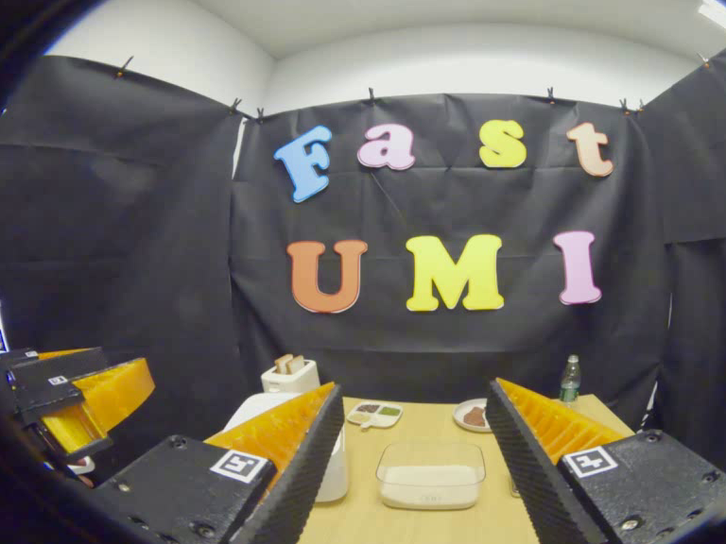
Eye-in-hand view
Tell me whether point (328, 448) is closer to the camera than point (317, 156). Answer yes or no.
Yes.
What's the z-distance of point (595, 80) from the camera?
107.1 cm.
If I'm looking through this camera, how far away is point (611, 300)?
Roughly 87.9 cm from the viewpoint.
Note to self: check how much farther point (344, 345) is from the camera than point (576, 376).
46.4 cm farther.
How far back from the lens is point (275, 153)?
124.6 cm or so.
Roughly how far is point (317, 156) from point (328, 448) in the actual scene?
roughly 129.9 cm
